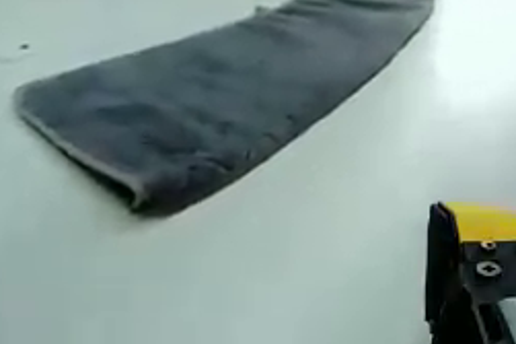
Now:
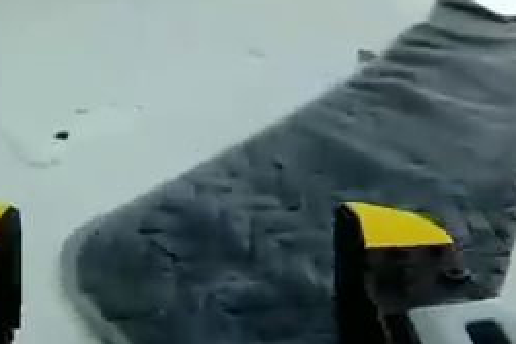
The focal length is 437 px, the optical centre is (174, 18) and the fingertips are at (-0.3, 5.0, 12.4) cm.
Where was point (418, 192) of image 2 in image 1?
[250, 85]
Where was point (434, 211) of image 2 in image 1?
[261, 92]
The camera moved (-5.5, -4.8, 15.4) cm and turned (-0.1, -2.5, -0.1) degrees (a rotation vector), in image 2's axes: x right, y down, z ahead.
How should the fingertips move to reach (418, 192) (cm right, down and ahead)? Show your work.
Match in image 1: (250, 85)
Lens distortion: too large to triangulate
Depth ≈ 20.7 cm
Right of the camera ≈ 14.0 cm
Down from the camera ≈ 9.9 cm
From the fingertips = (right, down, depth) − fingertips = (14.0, 9.9, 20.7) − (-0.3, 5.0, 12.4) = (14.3, 4.9, 8.3) cm
Between the fingers? no
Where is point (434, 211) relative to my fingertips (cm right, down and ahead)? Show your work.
Match in image 1: (261, 92)
Lens distortion: too large to triangulate
Depth ≈ 19.0 cm
Right of the camera ≈ 14.2 cm
Down from the camera ≈ 10.5 cm
From the fingertips = (right, down, depth) − fingertips = (14.2, 10.5, 19.0) − (-0.3, 5.0, 12.4) = (14.5, 5.5, 6.6) cm
Between the fingers? no
